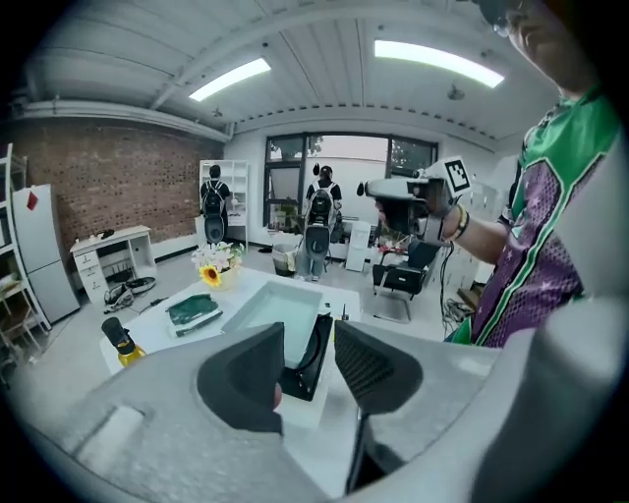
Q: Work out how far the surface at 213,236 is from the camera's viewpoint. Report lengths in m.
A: 2.17 m
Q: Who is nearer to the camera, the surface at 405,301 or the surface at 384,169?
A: the surface at 405,301
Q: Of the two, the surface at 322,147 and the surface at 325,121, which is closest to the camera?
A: the surface at 325,121
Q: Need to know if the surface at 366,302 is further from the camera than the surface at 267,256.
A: no
